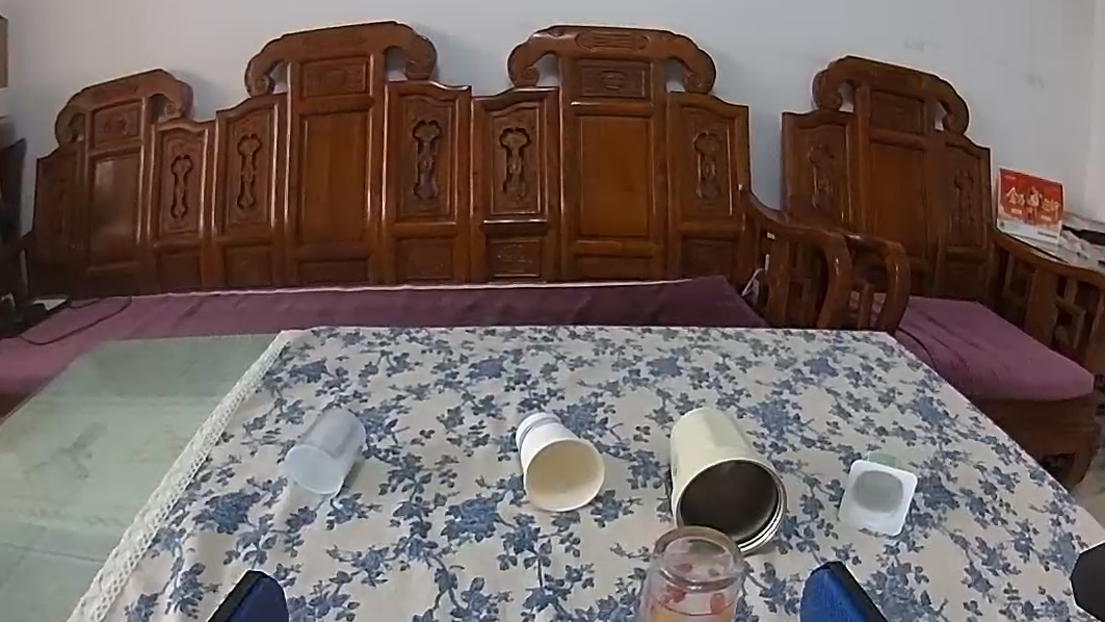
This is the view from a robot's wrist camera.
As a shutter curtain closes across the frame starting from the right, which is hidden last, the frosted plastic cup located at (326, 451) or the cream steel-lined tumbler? the frosted plastic cup
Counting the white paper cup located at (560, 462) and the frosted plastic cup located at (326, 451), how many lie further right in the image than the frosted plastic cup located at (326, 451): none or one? one
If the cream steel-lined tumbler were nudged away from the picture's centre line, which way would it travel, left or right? right
